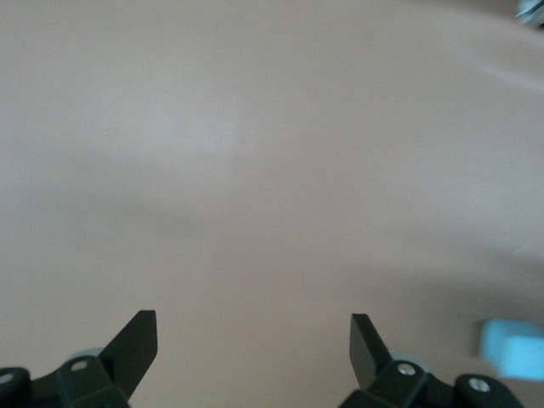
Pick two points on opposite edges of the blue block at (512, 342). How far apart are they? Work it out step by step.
Real span ≈ 8.4 cm
Edge pixels: (509, 377), (515, 321)
Span in the image = √((515 - 509)² + (377 - 321)²) = 56 px
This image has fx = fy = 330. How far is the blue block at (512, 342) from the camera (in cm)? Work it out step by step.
Distance from the camera = focal length × real span / span in the image = 330 × 8.4 / 56 = 49.5 cm
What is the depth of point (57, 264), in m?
0.624
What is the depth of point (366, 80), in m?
0.523
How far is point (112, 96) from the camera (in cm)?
58.6
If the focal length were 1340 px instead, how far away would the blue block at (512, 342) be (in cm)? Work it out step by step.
Distance from the camera = focal length × real span / span in the image = 1340 × 8.4 / 56 = 201.0 cm
